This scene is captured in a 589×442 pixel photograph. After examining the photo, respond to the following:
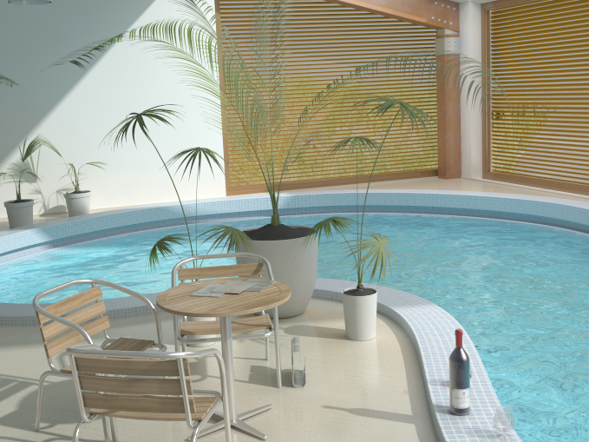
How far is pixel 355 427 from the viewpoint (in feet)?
13.2

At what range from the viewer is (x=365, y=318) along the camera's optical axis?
17.6 feet

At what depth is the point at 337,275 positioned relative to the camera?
831 cm

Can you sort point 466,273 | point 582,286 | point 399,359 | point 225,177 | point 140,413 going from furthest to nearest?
point 225,177
point 466,273
point 582,286
point 399,359
point 140,413

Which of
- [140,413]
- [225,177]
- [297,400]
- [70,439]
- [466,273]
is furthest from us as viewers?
[225,177]

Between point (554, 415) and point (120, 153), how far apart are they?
8895 mm

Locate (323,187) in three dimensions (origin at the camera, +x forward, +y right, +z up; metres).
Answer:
(13.60, 0.50, 0.60)

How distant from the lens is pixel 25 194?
11.7m

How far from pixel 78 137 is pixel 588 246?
7.51m

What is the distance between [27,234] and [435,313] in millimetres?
6361

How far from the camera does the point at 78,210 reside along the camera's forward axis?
11445 mm

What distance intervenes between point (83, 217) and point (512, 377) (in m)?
7.30

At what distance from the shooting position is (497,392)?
507 cm

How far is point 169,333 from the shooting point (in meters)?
5.72

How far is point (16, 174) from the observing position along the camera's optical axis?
458 inches

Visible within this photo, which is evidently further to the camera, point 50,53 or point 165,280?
point 50,53

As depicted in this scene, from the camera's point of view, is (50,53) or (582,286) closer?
(582,286)

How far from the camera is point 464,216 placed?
1148 centimetres

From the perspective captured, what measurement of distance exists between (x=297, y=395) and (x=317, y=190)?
8871 millimetres

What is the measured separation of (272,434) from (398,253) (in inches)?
217

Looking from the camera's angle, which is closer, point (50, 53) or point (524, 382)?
point (524, 382)

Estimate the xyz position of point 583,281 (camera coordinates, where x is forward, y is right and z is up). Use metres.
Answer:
(7.65, 2.82, -0.59)

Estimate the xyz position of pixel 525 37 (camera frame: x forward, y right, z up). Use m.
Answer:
(12.60, 3.74, 2.97)
